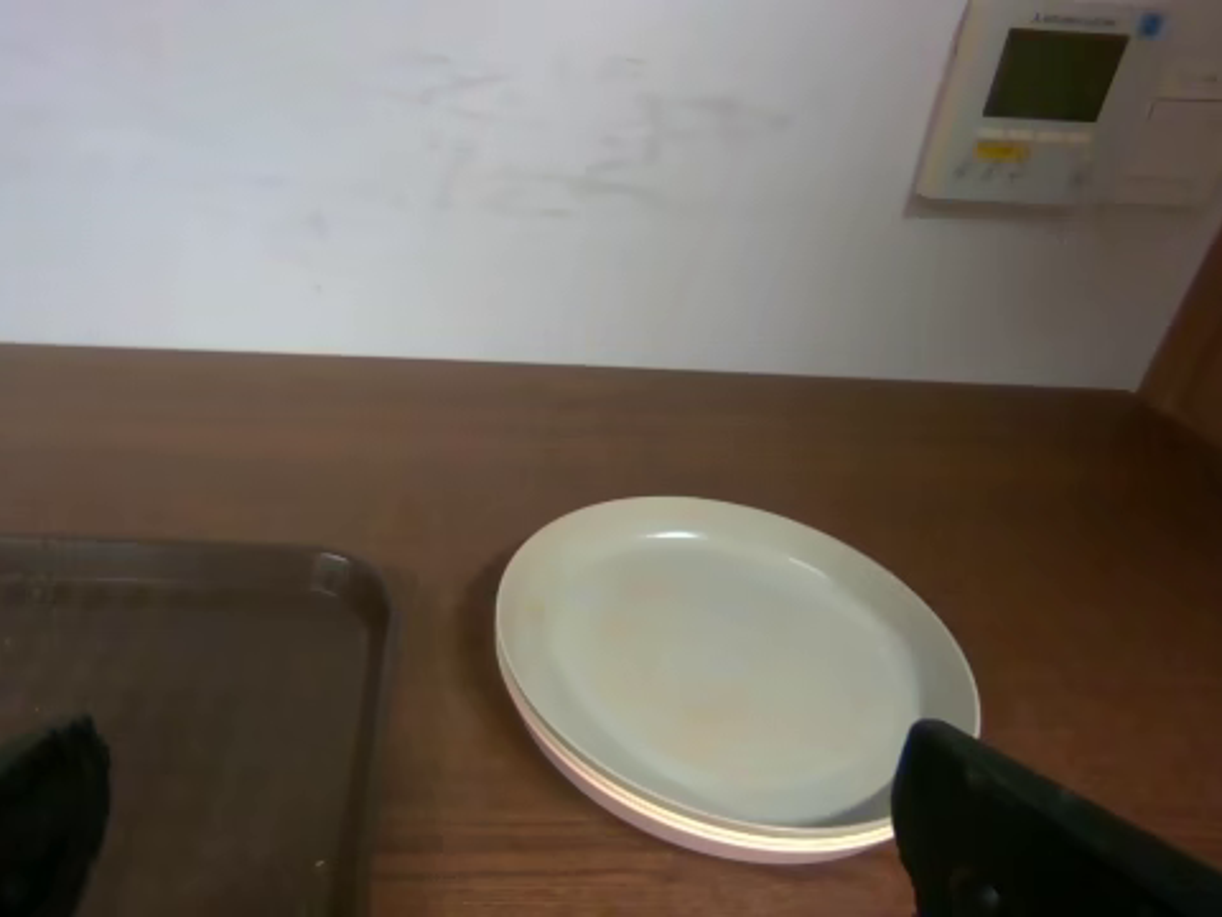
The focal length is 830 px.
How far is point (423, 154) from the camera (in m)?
0.55
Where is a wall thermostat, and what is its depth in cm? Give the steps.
Position in the image: (1060, 59)
Edge pixels: (939, 97), (1148, 107)
Apparent span = √((1148 - 939)² + (107 - 97)²) = 209 px
Actual span ≈ 14.7 cm
Depth = focal length · actual span / apparent span = 830 · 14.7 / 209 = 58.4 cm
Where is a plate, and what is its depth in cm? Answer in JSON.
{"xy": [726, 661], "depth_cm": 34.9}
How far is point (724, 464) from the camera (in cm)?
51.2
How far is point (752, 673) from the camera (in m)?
0.34
